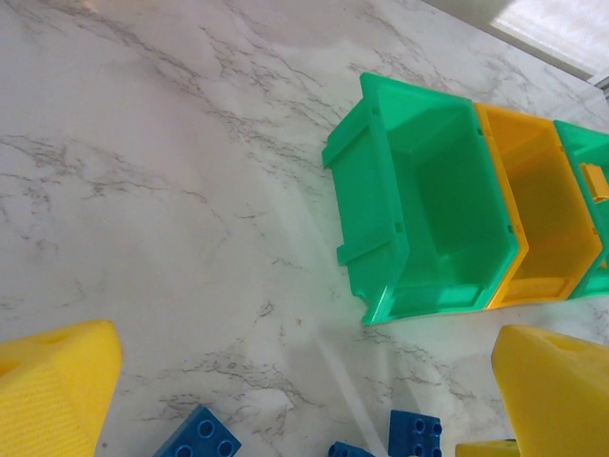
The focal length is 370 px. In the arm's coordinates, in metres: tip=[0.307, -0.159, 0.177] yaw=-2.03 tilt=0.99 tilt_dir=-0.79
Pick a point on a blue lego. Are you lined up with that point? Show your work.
Blue lego: at (415, 432)
Spot straight below the gripper: (188, 364)
Gap right in the picture ≈ 0.160 m
Gap up in the picture ≈ -0.041 m
Picture right, in the arm's axes = (cos(yaw), sin(yaw)) = (cos(-2.03), sin(-2.03)) = (-0.443, -0.896)
Picture up, in the arm's axes = (-sin(yaw), cos(yaw)) = (0.896, -0.443)
Move = gap right × picture right + gap up × picture up = 0.160 × (-0.443, -0.896) + (-0.041) × (0.896, -0.443) = (-0.108, -0.125) m
Target = tip + move = (0.307, -0.159) + (-0.108, -0.125) = (0.199, -0.284) m
Distance to move = √((-0.108)² + (-0.125)²) = 0.165 m
Lined up (within 0.02 m)? 0.165 ≥ 0.02, so no
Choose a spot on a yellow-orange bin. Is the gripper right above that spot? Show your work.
Yellow-orange bin: at (559, 240)
Spot straight below the gripper: (188, 364)
Gap right in the picture ≈ 0.332 m
Gap up in the picture ≈ 0.124 m
Picture right, in the arm's axes = (cos(yaw), sin(yaw)) = (cos(-2.03), sin(-2.03)) = (-0.443, -0.896)
Picture up, in the arm's axes = (-sin(yaw), cos(yaw)) = (0.896, -0.443)
Move = gap right × picture right + gap up × picture up = 0.332 × (-0.443, -0.896) + 0.124 × (0.896, -0.443) = (-0.036, -0.352) m
Target = tip + move = (0.307, -0.159) + (-0.036, -0.352) = (0.271, -0.511) m
Distance to move = √((-0.036)² + (-0.352)²) = 0.354 m
Lined up (within 0.02 m)? 0.354 ≥ 0.02, so no
